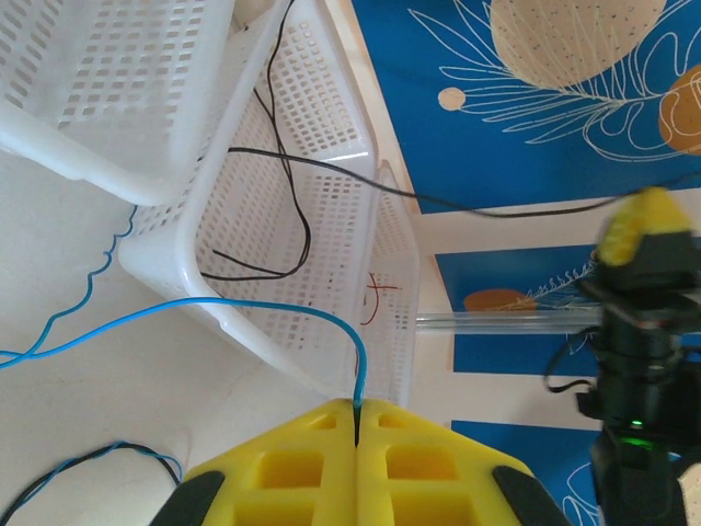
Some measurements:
Input: Which of the spot at 308,238 and the spot at 424,388 is at the front, depth-wise?
Output: the spot at 308,238
Input: Which one is deeper in the image, the spot at 246,33 or the spot at 527,215?
Output: the spot at 527,215
Input: I'm wondering how far the spot at 383,354 is from the spot at 121,124.
Output: 558 millimeters
Input: Find out if the spot at 174,256 is farther than 510 millimeters from the camera
Output: nope
Input: Need depth of the spot at 383,354 from the camera.
Output: 726 millimeters
Input: Distance, the spot at 308,238 to the spot at 527,215?
Output: 405 millimeters
